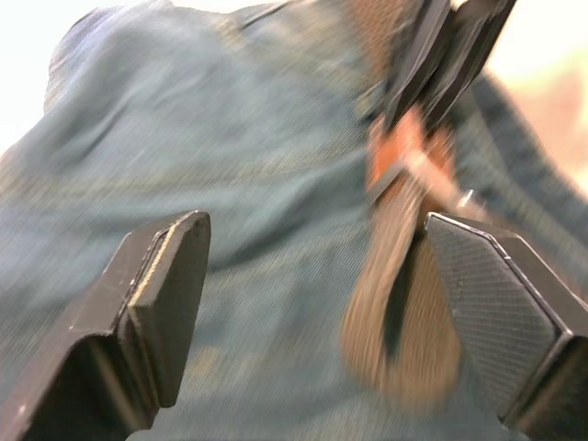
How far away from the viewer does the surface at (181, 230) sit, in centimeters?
Somewhere near 8.0 centimeters.
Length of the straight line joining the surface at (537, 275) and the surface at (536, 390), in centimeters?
Straight line: 2.1 centimeters.
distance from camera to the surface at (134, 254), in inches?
I'd estimate 2.8 inches.
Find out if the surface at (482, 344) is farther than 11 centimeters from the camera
no
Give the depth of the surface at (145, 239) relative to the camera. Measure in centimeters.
7.5 centimeters.
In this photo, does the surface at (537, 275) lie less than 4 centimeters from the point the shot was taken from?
no
